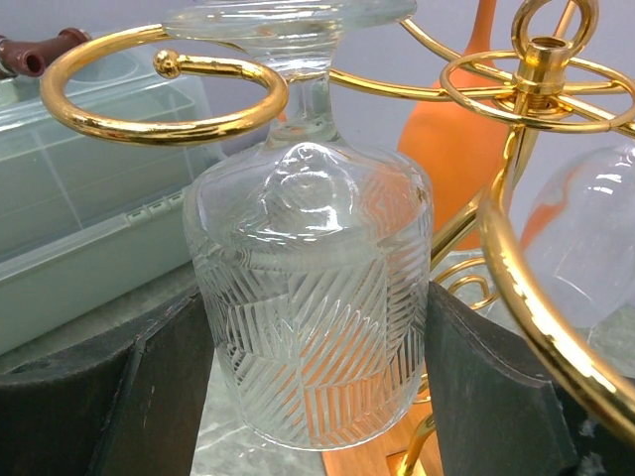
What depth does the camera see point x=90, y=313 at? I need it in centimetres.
45.9 cm.
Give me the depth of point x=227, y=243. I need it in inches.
4.0 in.
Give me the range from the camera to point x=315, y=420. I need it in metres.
0.116 m.
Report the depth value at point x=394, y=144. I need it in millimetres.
639 mm.
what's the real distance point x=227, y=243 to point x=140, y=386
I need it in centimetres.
3.5 cm.
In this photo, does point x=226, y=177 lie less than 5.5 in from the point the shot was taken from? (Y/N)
Y.
